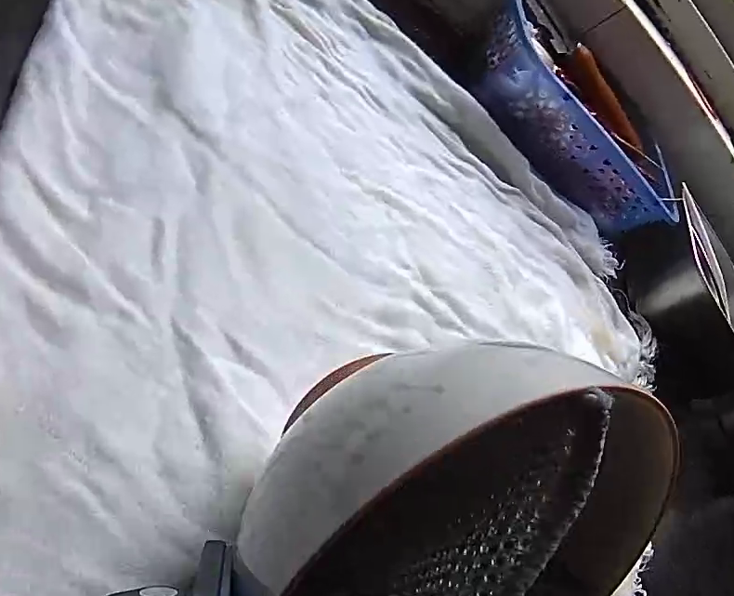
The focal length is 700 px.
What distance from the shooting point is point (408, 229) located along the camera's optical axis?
0.280 meters

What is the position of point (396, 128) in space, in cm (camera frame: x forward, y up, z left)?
(31.1, 7.7, -1.5)

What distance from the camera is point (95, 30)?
0.674 ft

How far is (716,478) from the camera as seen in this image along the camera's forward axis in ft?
1.527

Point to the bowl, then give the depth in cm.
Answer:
(401,443), 10.9 cm

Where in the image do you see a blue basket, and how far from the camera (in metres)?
(553, 119), 0.367 metres

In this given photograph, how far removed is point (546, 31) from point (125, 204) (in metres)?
0.305

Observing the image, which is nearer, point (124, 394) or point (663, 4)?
point (124, 394)

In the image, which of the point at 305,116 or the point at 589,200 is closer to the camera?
the point at 305,116

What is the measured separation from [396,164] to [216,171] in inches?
3.95

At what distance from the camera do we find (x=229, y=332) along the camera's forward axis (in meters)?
0.195

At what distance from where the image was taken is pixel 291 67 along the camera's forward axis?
0.272 metres

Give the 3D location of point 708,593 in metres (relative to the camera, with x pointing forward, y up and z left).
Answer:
(0.385, -0.179, -0.231)

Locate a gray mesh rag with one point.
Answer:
(496,524)

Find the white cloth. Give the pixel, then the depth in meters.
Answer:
(217, 180), 0.216 meters

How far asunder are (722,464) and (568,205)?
0.261 m

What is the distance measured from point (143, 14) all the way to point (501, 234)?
0.631 feet

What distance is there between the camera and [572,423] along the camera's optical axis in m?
0.157

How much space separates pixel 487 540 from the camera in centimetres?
15.5

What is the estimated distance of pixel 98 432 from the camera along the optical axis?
0.152 metres

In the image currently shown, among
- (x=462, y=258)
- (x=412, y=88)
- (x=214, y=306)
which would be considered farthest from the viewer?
(x=412, y=88)
